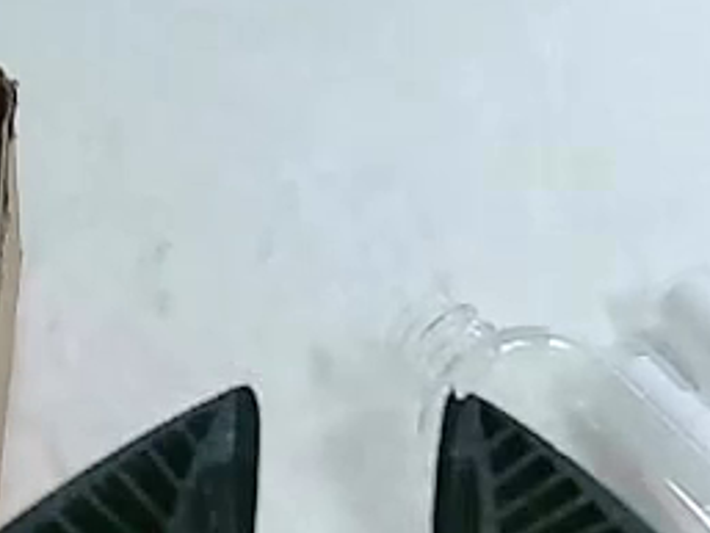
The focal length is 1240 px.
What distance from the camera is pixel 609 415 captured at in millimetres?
267

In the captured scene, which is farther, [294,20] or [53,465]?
[294,20]

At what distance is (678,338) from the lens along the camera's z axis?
0.930 feet

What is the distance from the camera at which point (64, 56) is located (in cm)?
33.2

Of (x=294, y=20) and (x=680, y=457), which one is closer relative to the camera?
(x=680, y=457)

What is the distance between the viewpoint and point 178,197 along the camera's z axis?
0.979 ft

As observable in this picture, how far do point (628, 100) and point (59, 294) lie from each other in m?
0.163

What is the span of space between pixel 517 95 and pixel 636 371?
0.095m

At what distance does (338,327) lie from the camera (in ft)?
0.905

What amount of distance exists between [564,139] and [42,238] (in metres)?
0.136

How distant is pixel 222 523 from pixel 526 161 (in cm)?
20.9

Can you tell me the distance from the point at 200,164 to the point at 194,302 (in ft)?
0.150

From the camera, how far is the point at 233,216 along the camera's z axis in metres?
0.296

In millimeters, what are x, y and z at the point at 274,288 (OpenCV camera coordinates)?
(-18, 5, 282)

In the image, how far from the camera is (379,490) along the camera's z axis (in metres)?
0.249

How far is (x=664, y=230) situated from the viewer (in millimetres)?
307

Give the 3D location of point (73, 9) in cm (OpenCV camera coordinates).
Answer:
(-7.9, -7.2, 34.6)

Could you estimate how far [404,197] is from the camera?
30.6cm

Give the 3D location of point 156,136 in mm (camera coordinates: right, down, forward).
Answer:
(-50, -33, 313)

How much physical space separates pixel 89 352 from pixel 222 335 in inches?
1.12
